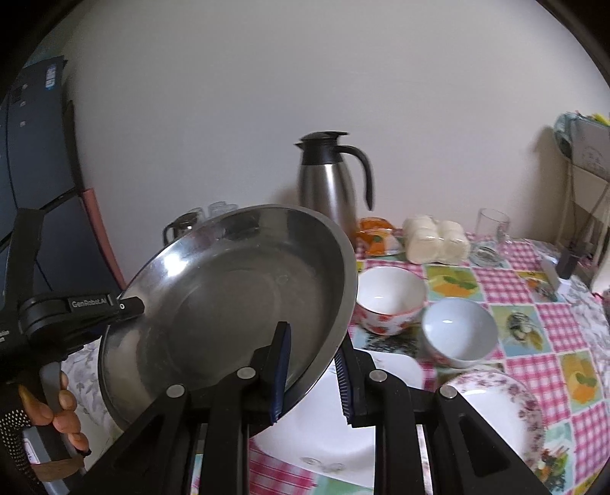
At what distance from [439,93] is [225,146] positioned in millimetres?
644

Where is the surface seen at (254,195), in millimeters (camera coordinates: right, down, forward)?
(-171, -230, 700)

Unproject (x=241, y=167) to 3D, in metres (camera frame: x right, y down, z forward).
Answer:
(-0.212, -0.315, 0.660)

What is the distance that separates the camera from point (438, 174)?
0.52 meters

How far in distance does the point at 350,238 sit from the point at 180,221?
46.8 centimetres

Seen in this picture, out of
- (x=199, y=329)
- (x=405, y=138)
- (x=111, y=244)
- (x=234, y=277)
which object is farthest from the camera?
(x=111, y=244)

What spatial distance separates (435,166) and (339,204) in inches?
12.41

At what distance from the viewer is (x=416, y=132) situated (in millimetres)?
481

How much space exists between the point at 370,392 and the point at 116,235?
1531 mm

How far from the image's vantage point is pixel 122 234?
1010 mm

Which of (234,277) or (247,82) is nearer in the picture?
(234,277)

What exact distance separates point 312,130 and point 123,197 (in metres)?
1.00

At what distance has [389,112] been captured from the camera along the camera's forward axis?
0.47 metres

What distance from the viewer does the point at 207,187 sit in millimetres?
728

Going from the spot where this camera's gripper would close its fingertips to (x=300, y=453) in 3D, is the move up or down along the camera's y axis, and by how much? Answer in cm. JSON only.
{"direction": "down", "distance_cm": 15.5}

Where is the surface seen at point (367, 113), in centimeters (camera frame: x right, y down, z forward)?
(14.9, -39.8, 49.3)

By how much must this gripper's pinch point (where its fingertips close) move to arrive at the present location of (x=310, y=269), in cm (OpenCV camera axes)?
(0.0, -3.6, 5.4)

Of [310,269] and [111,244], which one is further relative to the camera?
[111,244]

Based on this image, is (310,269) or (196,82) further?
(196,82)

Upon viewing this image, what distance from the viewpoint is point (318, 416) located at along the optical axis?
232 mm

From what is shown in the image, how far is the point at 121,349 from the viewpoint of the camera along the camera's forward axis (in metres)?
0.15

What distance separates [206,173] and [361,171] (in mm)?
509

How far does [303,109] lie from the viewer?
1.732ft

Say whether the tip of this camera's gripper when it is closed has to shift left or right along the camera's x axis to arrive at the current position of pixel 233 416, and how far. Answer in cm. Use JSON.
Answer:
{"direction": "left", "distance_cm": 2.3}

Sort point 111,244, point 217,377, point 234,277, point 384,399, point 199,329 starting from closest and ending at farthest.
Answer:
point 384,399, point 217,377, point 199,329, point 234,277, point 111,244

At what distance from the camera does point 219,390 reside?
0.07 meters

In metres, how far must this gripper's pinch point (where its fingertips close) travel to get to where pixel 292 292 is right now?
0.05
